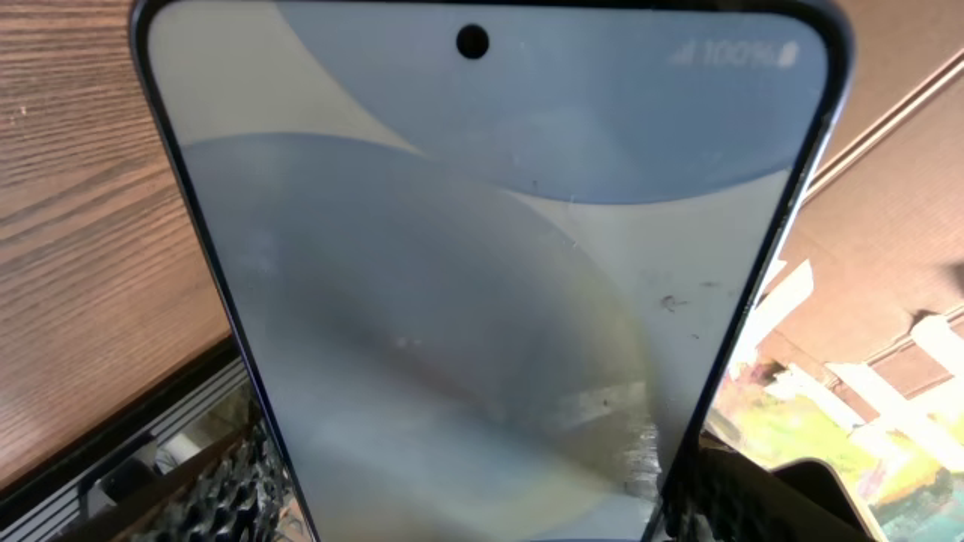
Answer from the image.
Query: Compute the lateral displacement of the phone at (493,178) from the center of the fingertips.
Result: Right 0.2 centimetres
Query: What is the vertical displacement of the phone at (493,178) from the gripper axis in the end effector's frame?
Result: Up 5.6 centimetres
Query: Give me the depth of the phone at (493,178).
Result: 6.0 centimetres
